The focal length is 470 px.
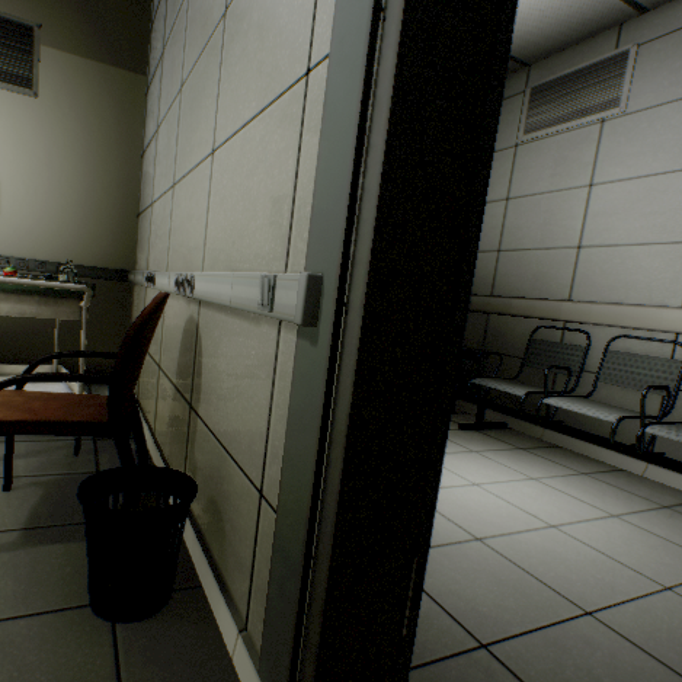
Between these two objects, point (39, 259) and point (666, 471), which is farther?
point (39, 259)

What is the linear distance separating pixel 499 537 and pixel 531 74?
166 inches

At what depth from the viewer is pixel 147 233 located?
10.7 feet

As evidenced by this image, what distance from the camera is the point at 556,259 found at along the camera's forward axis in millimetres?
4154

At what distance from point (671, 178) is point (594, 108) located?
0.92 metres

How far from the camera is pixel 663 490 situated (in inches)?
124

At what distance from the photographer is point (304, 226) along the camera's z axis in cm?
101

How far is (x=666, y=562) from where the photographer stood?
214 cm

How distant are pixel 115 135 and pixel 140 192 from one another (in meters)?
0.49

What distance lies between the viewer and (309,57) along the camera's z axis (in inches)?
41.2

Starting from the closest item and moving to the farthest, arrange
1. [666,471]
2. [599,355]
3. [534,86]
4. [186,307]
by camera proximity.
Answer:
[186,307], [666,471], [599,355], [534,86]

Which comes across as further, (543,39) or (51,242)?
(543,39)

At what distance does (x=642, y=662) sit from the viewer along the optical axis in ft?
4.74

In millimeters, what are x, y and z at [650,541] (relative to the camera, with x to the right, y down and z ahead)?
(1471, 967, 2330)

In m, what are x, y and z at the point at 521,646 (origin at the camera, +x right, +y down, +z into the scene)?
(0.54, 0.92, 1.42)

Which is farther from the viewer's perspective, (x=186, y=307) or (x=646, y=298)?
(x=646, y=298)

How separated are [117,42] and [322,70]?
12.1 ft

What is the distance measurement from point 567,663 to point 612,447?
6.89 ft

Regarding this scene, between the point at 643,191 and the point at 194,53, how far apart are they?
321cm

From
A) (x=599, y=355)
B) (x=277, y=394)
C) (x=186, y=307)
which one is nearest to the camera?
(x=277, y=394)

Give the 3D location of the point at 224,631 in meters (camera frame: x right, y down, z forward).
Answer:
(-0.33, 0.81, 1.24)

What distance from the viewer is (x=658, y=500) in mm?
2941

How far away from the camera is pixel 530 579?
1.81 m
